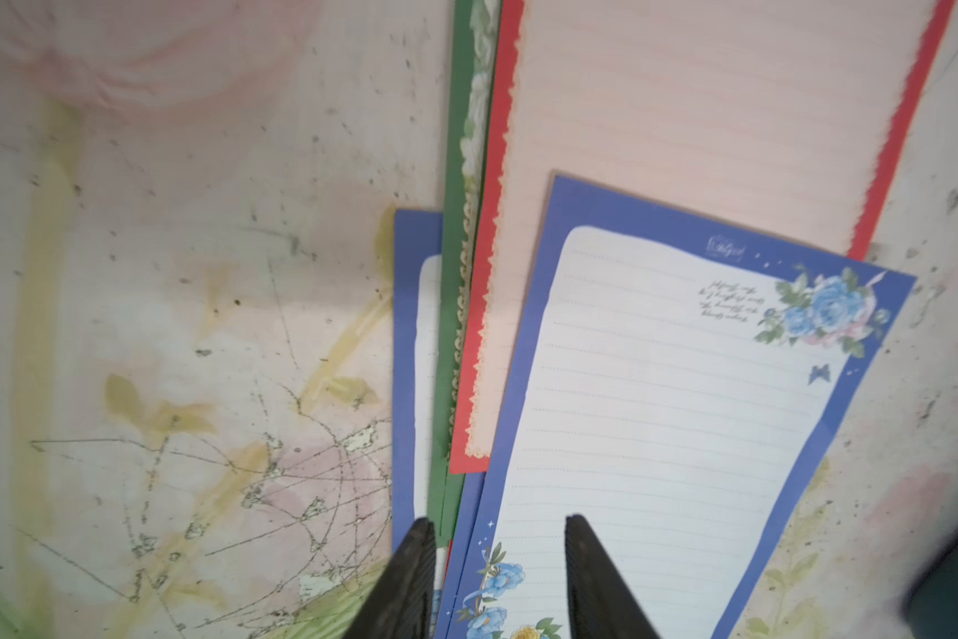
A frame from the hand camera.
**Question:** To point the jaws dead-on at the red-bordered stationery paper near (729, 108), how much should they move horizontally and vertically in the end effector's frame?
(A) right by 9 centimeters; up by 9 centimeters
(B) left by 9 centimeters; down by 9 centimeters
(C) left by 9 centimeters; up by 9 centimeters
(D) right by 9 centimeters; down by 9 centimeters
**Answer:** (A) right by 9 centimeters; up by 9 centimeters

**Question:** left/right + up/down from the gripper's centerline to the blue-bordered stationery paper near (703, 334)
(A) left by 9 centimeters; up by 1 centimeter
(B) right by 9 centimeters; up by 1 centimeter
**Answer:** (B) right by 9 centimeters; up by 1 centimeter

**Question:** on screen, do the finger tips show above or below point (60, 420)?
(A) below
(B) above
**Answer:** (A) below

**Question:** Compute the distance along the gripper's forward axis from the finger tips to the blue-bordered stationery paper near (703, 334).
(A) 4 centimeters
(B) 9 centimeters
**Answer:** (B) 9 centimeters

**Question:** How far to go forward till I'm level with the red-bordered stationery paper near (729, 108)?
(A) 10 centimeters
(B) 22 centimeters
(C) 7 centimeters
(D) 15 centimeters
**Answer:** (A) 10 centimeters

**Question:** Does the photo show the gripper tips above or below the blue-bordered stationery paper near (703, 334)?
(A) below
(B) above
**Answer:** (A) below

